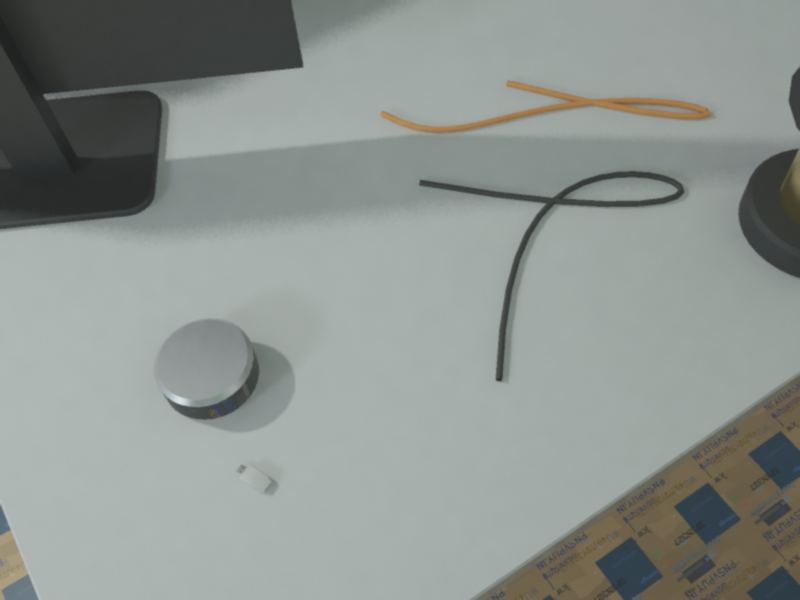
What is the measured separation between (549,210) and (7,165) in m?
0.555

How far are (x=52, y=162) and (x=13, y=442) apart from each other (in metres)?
0.289

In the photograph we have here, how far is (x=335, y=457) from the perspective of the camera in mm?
722

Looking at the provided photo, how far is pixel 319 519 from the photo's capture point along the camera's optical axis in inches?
27.35

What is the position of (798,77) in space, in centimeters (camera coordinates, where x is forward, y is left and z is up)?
(66.6, -30.3, 16.9)

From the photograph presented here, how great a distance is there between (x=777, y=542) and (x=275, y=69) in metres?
1.101

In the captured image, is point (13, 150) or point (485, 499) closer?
point (485, 499)

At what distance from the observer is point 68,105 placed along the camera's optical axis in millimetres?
946

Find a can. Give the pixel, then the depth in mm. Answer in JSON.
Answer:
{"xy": [206, 369], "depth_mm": 733}

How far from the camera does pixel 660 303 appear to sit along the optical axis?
2.571 ft

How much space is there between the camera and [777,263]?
787 millimetres

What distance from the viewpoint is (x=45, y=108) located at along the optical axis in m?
0.833

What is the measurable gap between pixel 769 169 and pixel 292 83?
0.497 meters

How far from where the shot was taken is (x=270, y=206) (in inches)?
34.18

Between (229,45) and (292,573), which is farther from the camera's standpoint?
(229,45)

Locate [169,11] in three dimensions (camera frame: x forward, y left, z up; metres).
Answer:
(0.766, 0.202, 0.253)

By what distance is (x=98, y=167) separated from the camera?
89.5 centimetres

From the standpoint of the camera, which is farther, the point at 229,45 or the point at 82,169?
the point at 82,169
